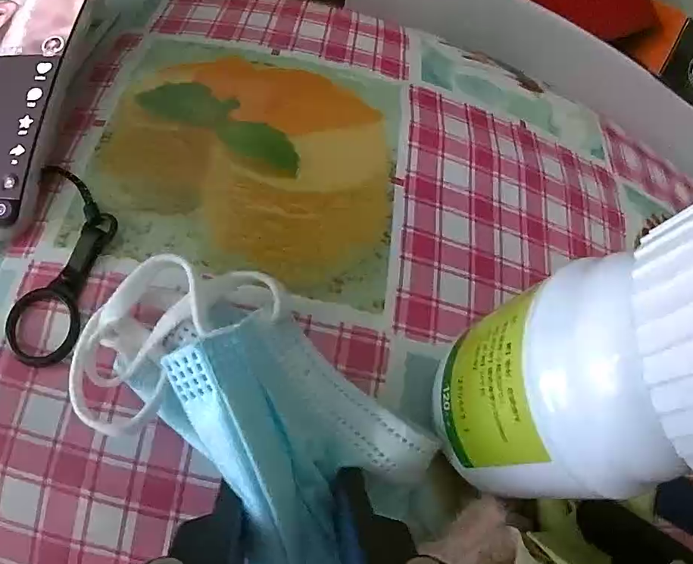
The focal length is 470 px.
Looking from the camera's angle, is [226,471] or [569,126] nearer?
[226,471]

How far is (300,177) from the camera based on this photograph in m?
0.165

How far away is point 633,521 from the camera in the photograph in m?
0.115

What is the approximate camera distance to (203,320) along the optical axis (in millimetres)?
110

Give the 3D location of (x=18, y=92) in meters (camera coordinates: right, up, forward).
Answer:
(-0.111, 0.074, 0.126)

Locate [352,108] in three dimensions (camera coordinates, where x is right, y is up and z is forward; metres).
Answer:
(0.004, 0.073, 0.187)

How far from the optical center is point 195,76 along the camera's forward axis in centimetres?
17.5

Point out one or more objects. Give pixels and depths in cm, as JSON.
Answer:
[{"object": "checked tablecloth", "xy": [501, 199], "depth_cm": 18.9}, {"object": "blue face mask", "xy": [259, 419], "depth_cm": 9.9}, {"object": "white bottle", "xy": [615, 366], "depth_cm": 7.3}]

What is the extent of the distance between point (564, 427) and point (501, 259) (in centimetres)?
10.0

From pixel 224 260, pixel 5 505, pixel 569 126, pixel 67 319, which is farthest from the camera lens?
pixel 569 126

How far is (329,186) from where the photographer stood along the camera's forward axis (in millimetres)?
167

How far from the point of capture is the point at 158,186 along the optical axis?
0.150 meters

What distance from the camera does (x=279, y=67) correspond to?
18.8 centimetres

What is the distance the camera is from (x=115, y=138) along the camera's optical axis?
154 mm

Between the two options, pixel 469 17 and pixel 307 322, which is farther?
pixel 469 17

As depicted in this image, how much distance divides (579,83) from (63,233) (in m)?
0.321

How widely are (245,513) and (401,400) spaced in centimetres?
6.5

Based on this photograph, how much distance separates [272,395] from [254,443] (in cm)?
1.2
